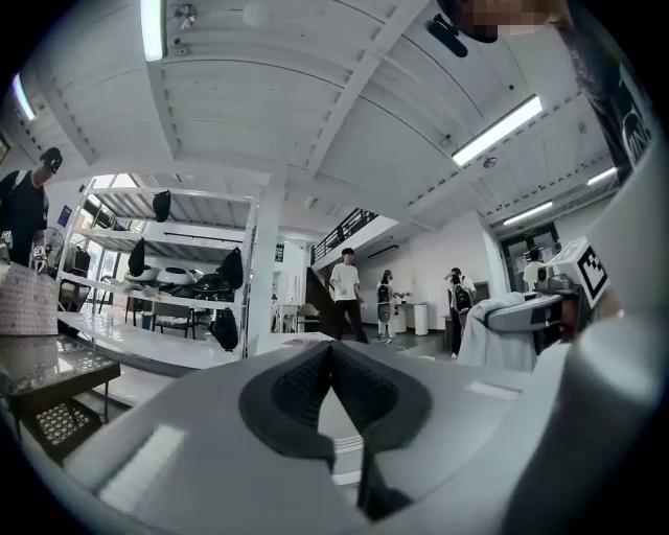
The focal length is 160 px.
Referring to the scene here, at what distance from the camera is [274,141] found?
5.271 ft

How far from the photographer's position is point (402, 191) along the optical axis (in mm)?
2538

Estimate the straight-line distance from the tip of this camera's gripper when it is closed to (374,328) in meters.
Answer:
4.878

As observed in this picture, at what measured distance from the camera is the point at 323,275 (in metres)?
6.398

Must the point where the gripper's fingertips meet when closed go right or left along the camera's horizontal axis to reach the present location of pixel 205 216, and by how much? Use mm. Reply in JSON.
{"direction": "left", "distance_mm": 1290}

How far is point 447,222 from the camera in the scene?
10.691 feet

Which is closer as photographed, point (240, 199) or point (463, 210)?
point (240, 199)

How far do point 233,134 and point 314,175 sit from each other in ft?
3.824

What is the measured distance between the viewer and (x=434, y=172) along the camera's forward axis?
2021 mm

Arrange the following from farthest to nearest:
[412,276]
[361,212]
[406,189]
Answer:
[361,212], [412,276], [406,189]

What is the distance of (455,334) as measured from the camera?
7.555ft

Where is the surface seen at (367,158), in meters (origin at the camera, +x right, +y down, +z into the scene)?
(0.512, -1.473, 1.908)

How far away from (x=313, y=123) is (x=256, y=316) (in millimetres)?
2142

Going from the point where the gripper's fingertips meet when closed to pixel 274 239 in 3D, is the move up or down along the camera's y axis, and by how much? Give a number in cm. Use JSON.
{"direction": "up", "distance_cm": 32.7}

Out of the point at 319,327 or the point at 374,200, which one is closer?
the point at 374,200

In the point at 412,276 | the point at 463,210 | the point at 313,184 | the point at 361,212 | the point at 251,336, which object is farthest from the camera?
the point at 361,212

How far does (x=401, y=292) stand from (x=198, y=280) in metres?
4.561

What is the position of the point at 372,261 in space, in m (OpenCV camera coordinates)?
(1.507, -0.110, 5.502)

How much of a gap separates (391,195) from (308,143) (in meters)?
1.722

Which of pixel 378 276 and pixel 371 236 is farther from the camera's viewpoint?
pixel 378 276

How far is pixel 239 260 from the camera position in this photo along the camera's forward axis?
1.003 metres

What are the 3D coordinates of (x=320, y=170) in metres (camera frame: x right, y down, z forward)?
(-0.147, -1.402, 2.146)

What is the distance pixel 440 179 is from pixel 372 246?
10.325 feet

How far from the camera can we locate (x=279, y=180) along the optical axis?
1851 millimetres

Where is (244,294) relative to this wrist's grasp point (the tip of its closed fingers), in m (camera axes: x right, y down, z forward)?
(-0.885, 0.246, 1.370)

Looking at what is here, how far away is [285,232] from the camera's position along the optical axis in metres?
7.000

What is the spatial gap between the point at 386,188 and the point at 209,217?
262.2 cm
